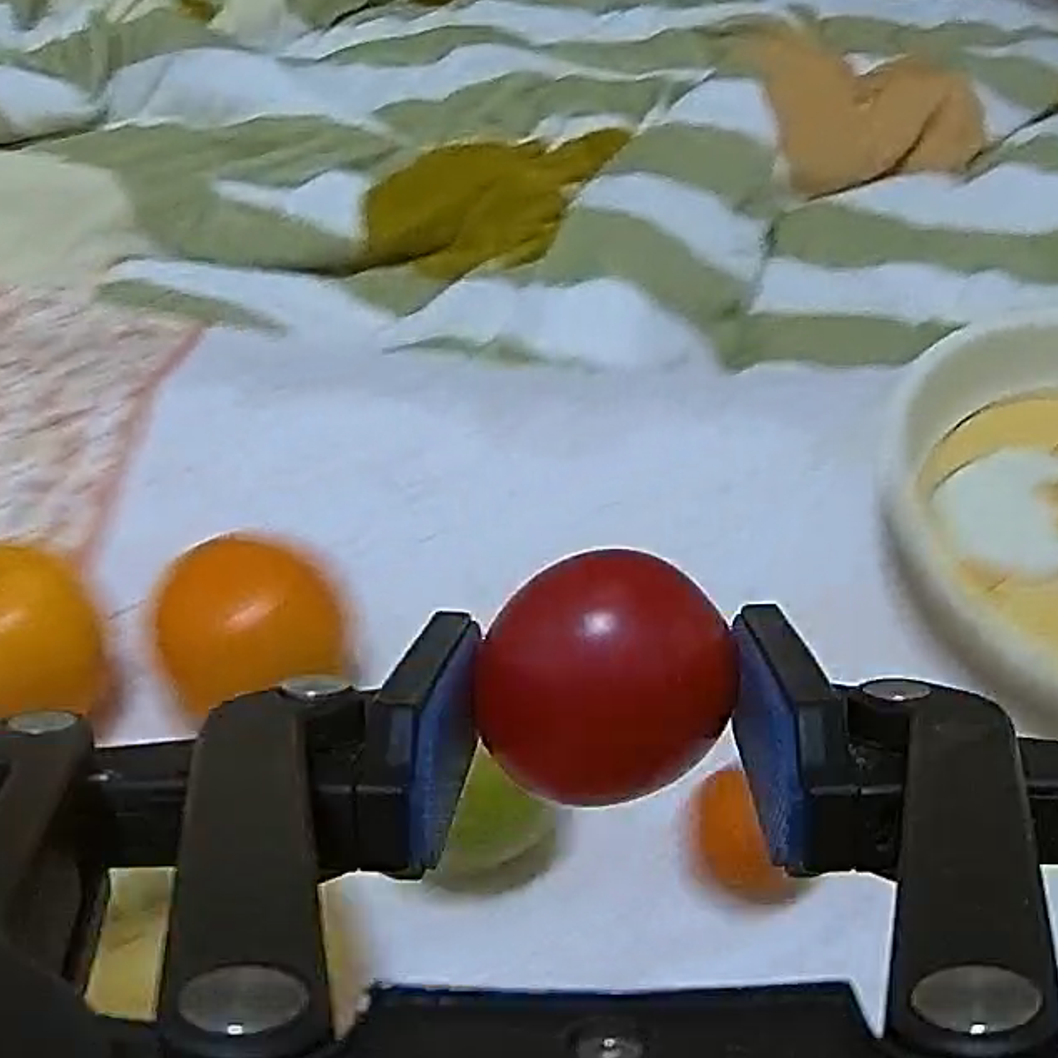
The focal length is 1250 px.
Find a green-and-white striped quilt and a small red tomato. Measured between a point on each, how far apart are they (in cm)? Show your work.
Green-and-white striped quilt: at (169, 102), depth ≈ 93.7 cm
Small red tomato: at (604, 683), depth ≈ 13.4 cm
Difference across the image ≈ 42.6 cm
Depth difference = 93.7 - 13.4 = 80.3 cm
Distance = √(difference across the image² + depth difference²) = √(42.6² + 80.3²) = 90.9 cm
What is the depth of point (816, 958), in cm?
29.6
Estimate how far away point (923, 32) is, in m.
1.20
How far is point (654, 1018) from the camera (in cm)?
6.2
